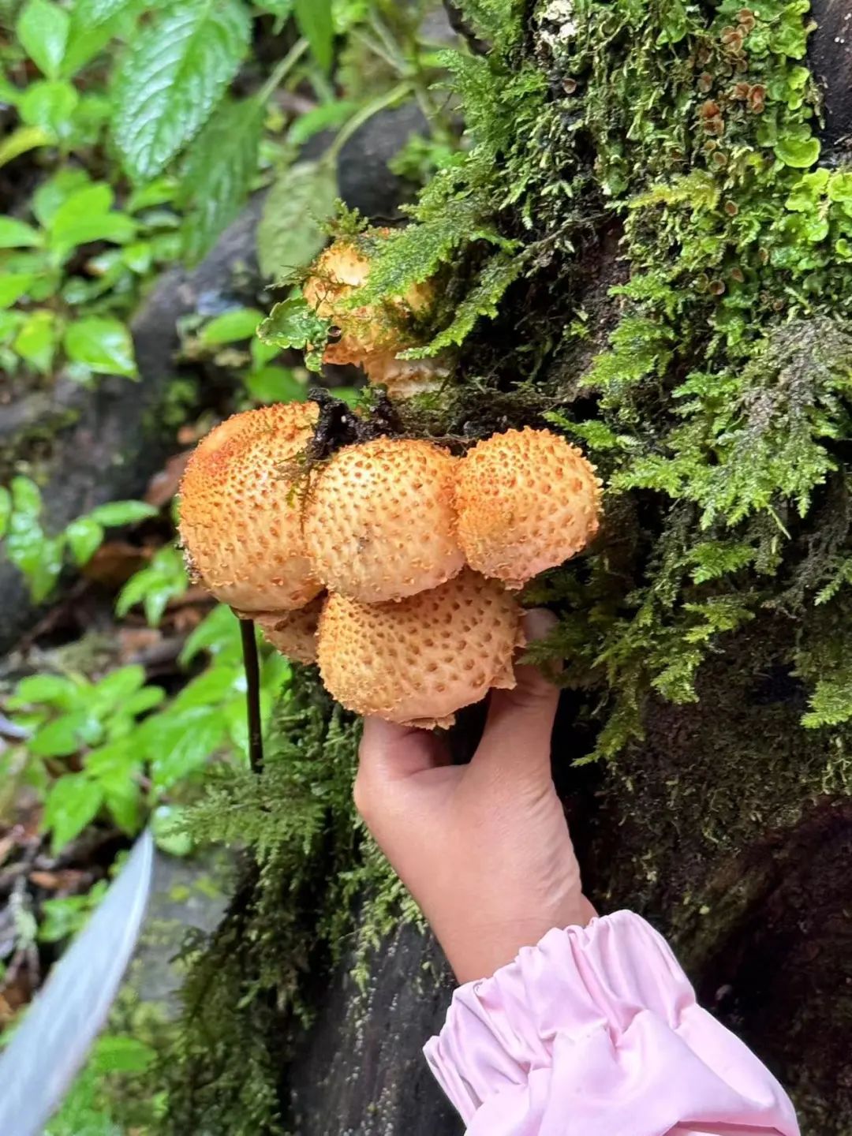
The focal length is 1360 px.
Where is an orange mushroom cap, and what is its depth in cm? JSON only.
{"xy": [249, 509], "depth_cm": 42.7}
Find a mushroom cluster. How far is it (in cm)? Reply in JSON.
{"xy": [385, 552], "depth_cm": 39.8}
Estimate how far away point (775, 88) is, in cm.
40.7
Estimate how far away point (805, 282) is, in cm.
41.2
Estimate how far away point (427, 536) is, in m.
0.40
